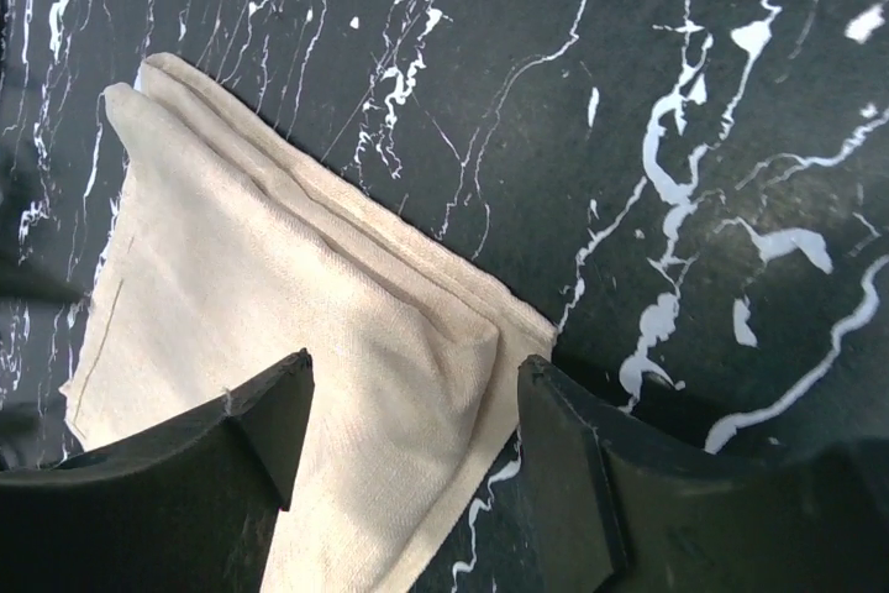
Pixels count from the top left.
1. Suppose you drive the end effector forward by 30 mm. Would you still come up short of the beige-tan cloth napkin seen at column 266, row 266?
Yes
2. How far sideways must you move the gripper to be aligned with the beige-tan cloth napkin?
61 mm to the left, roughly.
